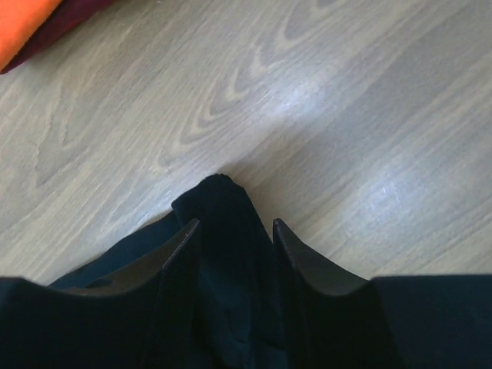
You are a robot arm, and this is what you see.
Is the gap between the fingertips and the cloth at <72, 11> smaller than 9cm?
No
